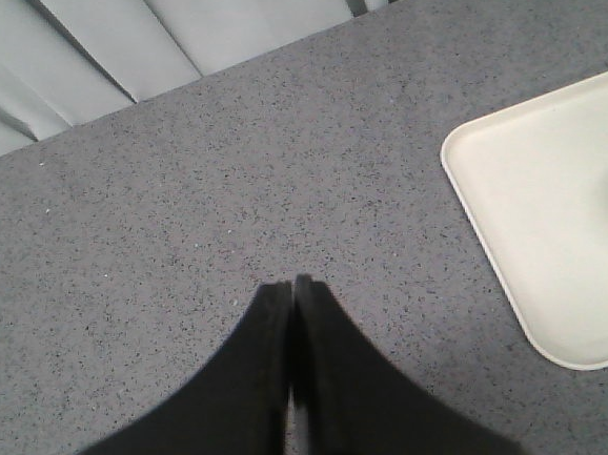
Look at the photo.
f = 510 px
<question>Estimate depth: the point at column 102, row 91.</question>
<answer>about 0.590 meters</answer>
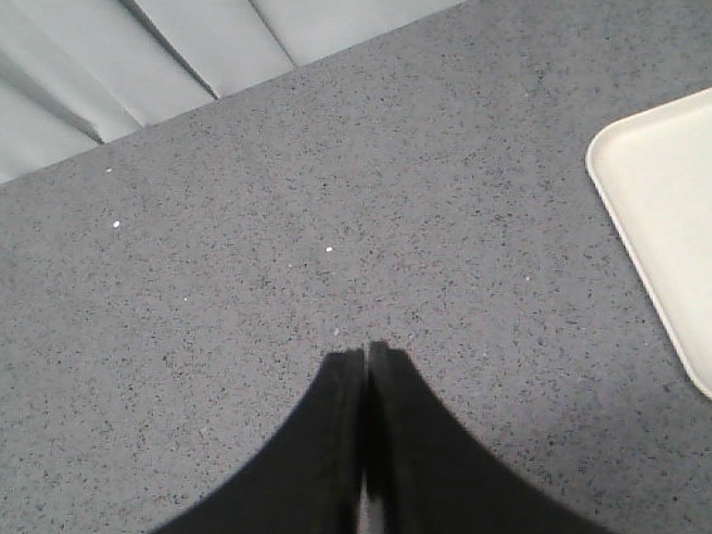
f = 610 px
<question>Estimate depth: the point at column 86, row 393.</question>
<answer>about 0.512 meters</answer>
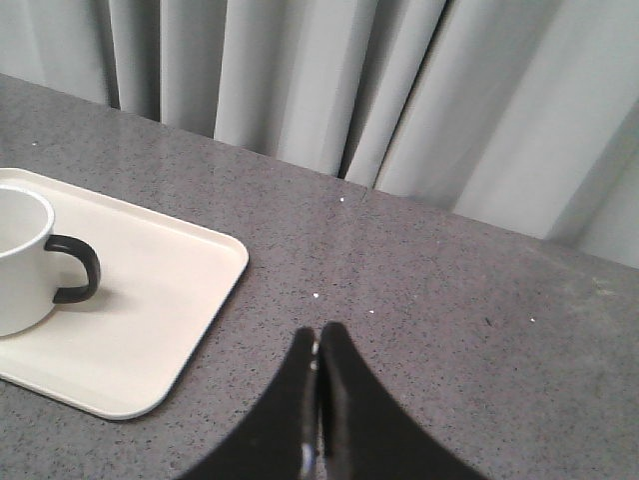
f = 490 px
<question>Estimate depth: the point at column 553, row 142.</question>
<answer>about 0.599 meters</answer>
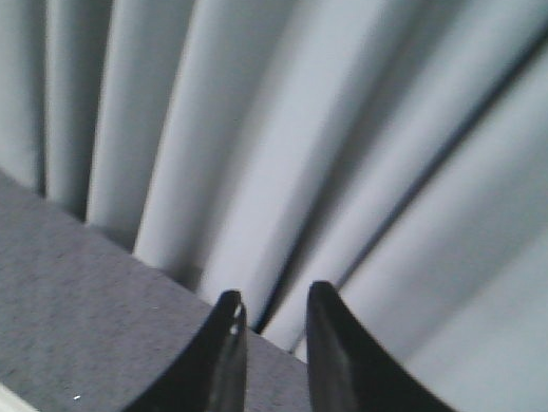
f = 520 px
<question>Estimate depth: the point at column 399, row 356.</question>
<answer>about 0.610 meters</answer>
